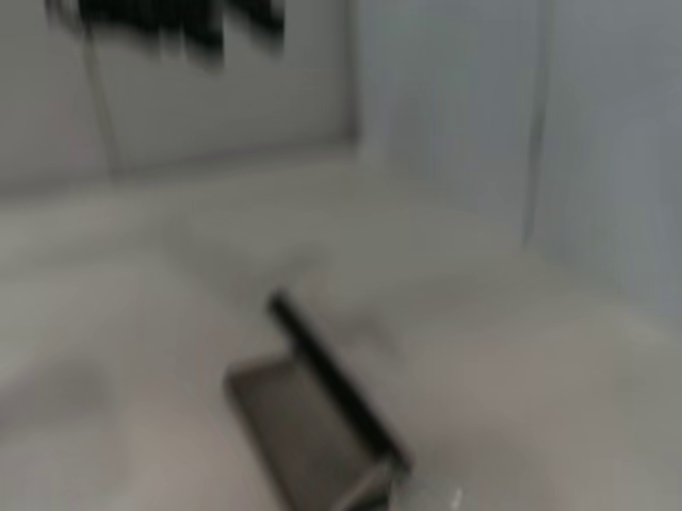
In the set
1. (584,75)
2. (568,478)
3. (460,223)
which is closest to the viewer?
(568,478)

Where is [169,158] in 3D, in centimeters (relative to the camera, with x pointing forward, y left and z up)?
(93.8, 25.8, 14.4)

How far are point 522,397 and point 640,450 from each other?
8.9 centimetres

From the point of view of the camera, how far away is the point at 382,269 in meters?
0.67

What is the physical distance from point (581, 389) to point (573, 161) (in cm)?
22.5

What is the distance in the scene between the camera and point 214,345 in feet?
1.80

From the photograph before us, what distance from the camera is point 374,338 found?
56.8cm

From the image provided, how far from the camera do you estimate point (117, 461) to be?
44.0 centimetres

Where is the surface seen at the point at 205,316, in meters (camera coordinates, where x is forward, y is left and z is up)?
(0.587, 0.130, -0.054)

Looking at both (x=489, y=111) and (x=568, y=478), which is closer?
(x=568, y=478)

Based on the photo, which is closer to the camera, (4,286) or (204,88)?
(4,286)

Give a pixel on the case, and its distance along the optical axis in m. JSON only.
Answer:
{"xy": [321, 416], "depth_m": 0.480}

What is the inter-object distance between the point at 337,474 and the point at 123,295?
0.30m

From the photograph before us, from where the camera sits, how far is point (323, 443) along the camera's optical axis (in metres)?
0.46

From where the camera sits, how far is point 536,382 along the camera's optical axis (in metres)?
0.52

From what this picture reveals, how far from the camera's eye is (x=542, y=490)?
16.94 inches

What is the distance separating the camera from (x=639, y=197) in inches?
22.17

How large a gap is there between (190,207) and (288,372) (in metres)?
0.34
